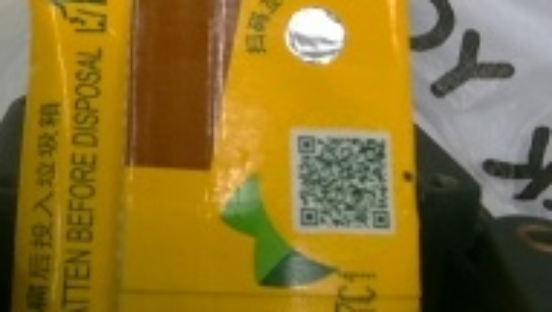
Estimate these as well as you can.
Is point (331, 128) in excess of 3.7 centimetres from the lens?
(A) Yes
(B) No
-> (A) Yes
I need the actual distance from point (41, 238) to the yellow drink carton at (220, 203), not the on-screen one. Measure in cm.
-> 2.1 centimetres
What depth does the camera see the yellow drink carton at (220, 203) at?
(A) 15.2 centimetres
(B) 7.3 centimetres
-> (B) 7.3 centimetres
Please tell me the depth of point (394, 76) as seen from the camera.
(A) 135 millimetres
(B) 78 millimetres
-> (B) 78 millimetres
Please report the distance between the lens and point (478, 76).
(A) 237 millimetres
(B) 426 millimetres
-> (A) 237 millimetres
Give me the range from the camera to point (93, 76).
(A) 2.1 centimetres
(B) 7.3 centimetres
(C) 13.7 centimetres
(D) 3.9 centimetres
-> (B) 7.3 centimetres
